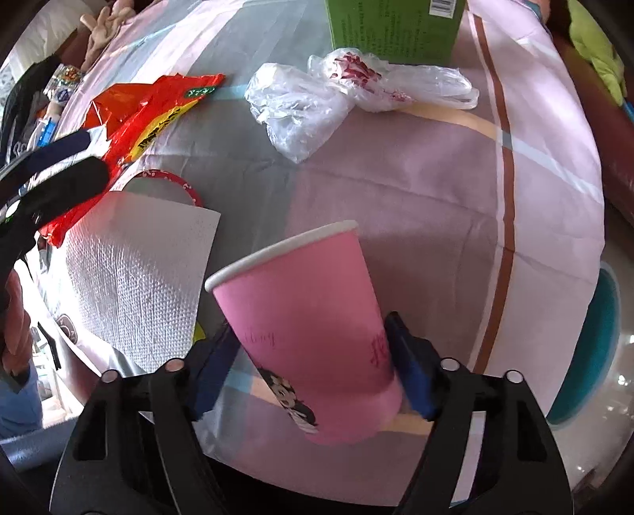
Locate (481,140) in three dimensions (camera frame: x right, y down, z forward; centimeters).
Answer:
(11.9, -8.1, 12.7)

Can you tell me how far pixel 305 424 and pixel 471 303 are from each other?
0.112m

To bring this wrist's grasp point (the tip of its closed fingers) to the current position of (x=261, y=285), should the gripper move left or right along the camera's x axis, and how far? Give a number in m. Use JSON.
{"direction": "left", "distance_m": 0.017}

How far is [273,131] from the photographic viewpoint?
5.27 inches

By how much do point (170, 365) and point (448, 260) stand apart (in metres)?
0.146

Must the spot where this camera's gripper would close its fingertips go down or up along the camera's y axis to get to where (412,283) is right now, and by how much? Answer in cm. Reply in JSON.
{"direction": "up", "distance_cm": 2.1}

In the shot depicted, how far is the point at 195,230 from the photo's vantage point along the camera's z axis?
0.138 m

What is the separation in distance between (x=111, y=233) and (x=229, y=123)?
0.119 metres

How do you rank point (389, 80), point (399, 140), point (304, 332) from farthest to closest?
point (399, 140)
point (389, 80)
point (304, 332)

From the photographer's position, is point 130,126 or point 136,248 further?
point 130,126

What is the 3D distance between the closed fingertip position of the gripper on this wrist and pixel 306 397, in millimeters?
52

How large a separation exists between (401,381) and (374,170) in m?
0.116

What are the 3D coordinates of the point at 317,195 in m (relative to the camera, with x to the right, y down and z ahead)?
(0.003, -0.036, 0.143)

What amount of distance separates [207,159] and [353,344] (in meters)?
0.159

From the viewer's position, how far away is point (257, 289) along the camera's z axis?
76 millimetres

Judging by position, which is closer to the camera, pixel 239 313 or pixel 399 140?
pixel 239 313

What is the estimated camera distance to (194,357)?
77mm

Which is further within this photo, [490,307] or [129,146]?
[129,146]

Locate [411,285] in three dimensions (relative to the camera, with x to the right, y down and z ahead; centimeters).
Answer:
(5.5, 1.7, 12.9)

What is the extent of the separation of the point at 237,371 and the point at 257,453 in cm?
7.3

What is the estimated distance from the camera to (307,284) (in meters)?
0.076

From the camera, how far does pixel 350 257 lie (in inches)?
3.35

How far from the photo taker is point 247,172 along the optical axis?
153 millimetres

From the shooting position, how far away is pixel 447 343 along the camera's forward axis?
12.2 centimetres

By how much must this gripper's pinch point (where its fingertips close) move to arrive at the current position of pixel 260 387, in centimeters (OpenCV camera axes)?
(-3.6, 4.9, 1.0)

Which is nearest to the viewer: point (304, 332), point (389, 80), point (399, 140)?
point (304, 332)

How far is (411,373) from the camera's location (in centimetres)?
7.8
